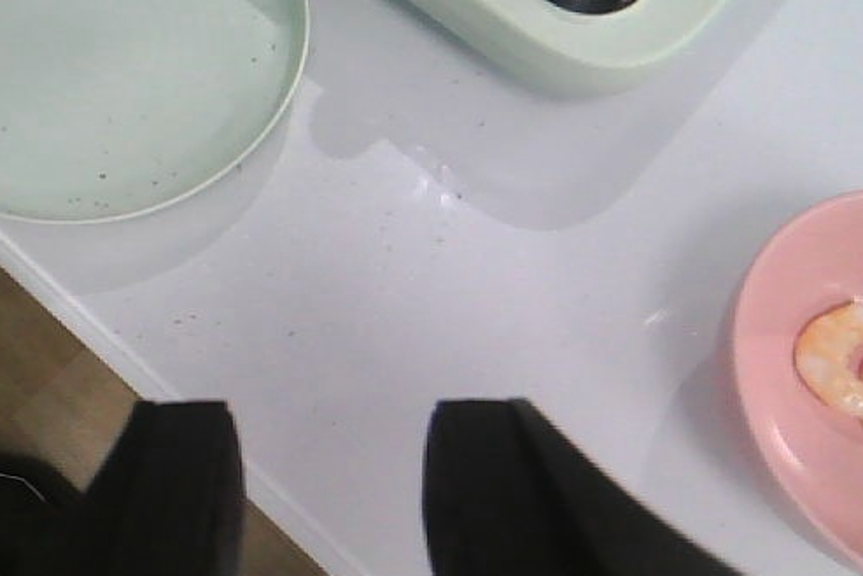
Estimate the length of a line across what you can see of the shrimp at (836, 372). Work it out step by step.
Real size ≈ 3.8 cm
Edge pixels: (836, 307), (836, 408)
Apparent size = 408 - 307 = 101 px
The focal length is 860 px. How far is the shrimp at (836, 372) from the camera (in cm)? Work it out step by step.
Distance = focal length · real size / apparent size = 860 · 3.8 / 101 = 32.4 cm
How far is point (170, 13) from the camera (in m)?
0.38
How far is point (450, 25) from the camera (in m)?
0.35
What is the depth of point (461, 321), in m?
0.34
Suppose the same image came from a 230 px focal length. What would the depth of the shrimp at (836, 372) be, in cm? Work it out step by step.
Distance = focal length · real size / apparent size = 230 · 3.8 / 101 = 8.7 cm
